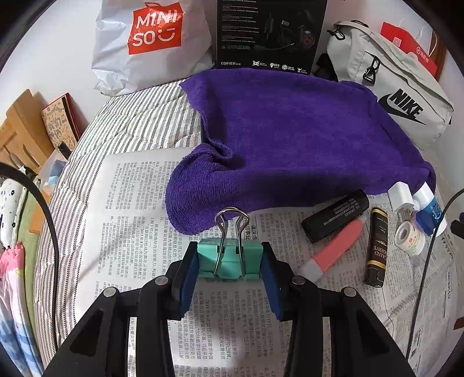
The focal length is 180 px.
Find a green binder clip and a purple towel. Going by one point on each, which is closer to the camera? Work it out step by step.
Green binder clip: at (239, 258), depth ~ 10.5 cm
Purple towel: at (289, 139), depth ~ 17.9 cm
Depths: 10.5 < 17.9
Closer: green binder clip
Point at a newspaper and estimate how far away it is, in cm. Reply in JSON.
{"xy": [229, 333], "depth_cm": 9.4}
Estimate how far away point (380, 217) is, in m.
0.128
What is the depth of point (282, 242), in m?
0.129
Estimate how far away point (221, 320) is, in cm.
9.9
